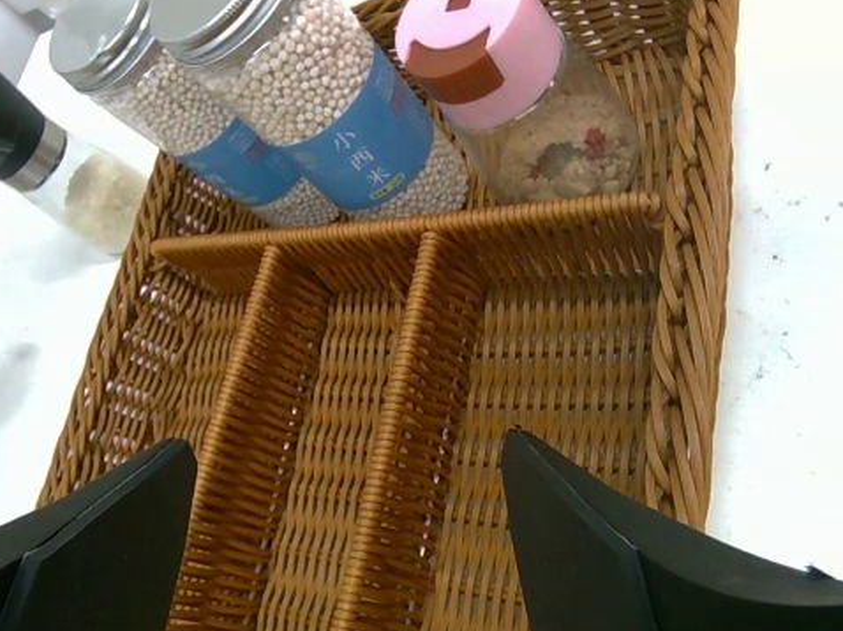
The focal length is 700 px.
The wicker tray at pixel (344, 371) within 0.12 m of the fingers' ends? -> No
